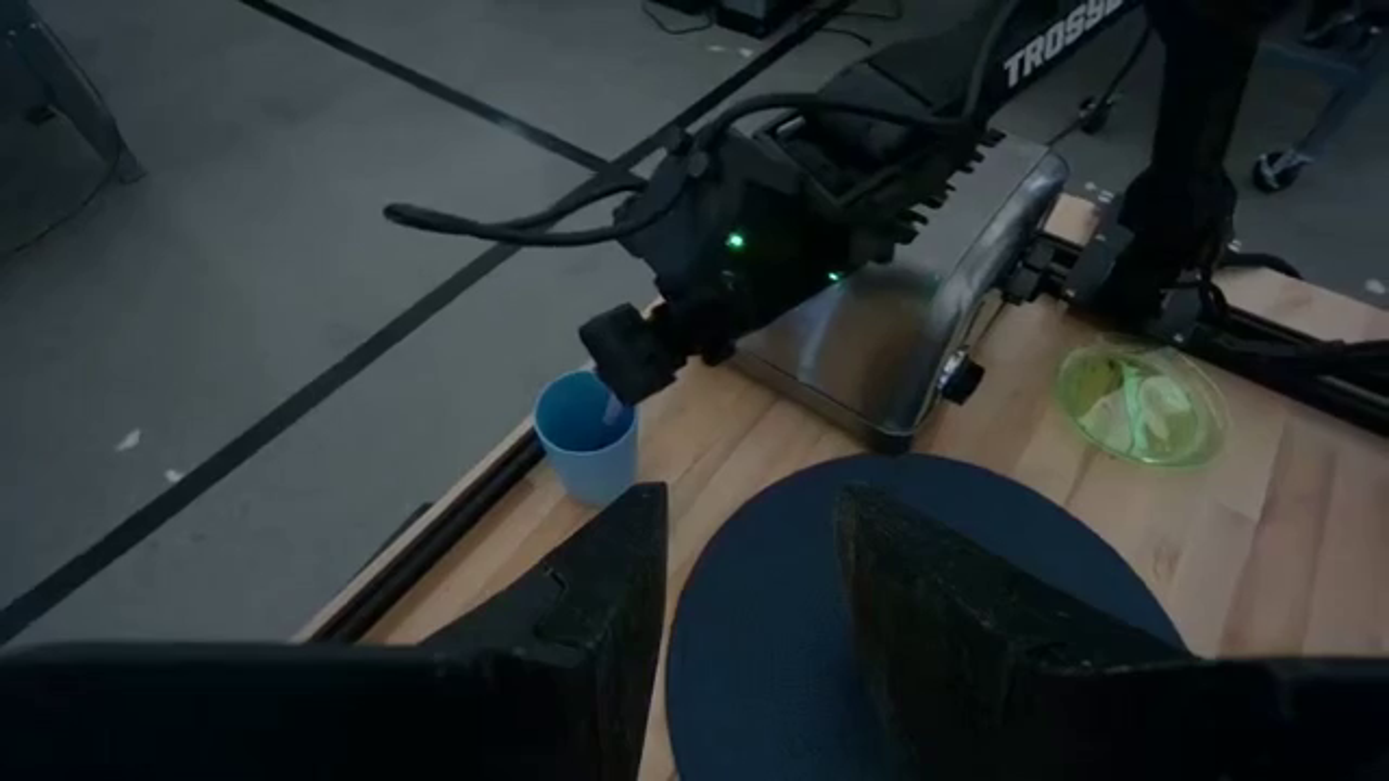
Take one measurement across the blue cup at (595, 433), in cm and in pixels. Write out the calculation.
True size ~ 7.6 cm
Opposite edges: (549, 460), (634, 411)
Size in the image = sqrt((634 - 549)**2 + (460 - 411)**2) = 98 px
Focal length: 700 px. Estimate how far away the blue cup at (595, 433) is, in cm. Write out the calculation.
Distance from the camera = focal length * true size / size in the image = 700 * 7.6 / 98 = 54.3 cm
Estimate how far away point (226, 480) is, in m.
1.550
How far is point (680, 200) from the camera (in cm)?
35.2
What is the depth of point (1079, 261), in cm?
74.7
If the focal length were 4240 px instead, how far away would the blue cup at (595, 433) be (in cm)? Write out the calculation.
Distance from the camera = focal length * true size / size in the image = 4240 * 7.6 / 98 = 328.8 cm
